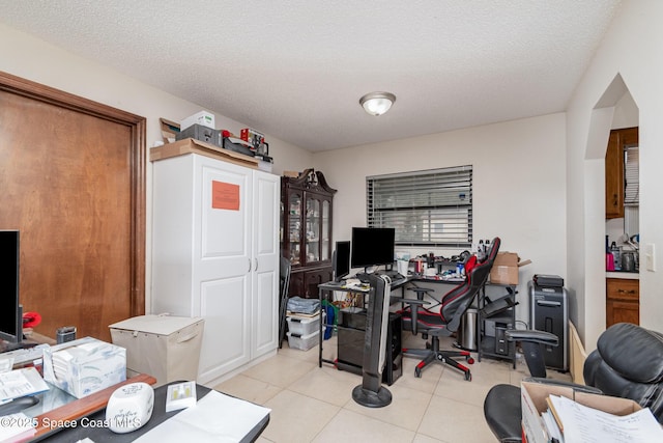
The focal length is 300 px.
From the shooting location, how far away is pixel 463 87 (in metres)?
2.67

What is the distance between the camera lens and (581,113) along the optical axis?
2516 millimetres

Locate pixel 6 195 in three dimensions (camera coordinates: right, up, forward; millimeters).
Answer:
(-2091, 167, 1920)

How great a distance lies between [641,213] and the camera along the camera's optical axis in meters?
1.44

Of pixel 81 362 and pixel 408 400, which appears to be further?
pixel 408 400

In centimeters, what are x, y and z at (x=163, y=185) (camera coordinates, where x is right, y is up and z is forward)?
(-145, 31, 257)

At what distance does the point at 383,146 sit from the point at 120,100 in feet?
10.1

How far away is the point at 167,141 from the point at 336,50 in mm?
1699

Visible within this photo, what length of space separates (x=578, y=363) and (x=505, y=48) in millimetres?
2467

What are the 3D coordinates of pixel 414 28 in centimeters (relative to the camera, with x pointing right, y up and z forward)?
(53, 122, 189)

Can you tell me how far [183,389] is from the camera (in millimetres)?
960

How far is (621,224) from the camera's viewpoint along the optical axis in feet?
10.0

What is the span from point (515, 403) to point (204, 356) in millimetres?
2182

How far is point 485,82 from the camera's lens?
257 cm

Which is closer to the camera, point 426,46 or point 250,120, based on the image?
point 426,46

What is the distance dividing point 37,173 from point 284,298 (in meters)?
2.34

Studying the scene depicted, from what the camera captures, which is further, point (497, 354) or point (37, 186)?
point (497, 354)

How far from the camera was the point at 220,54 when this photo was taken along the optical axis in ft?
7.18

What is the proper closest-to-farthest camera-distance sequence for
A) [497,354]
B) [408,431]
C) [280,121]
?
1. [408,431]
2. [497,354]
3. [280,121]

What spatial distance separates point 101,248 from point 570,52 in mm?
3827

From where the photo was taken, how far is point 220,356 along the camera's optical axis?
256cm

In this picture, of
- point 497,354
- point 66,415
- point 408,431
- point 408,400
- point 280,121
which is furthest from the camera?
point 280,121

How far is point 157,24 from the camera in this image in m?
1.87
